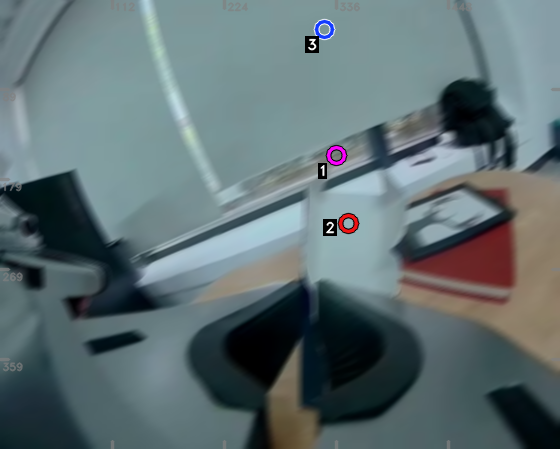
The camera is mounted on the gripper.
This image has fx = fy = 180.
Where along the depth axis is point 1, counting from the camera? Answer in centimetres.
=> 92.3
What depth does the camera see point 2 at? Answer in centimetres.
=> 9.7
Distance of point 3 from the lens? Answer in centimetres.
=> 49.7
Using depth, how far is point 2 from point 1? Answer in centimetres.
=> 94.7
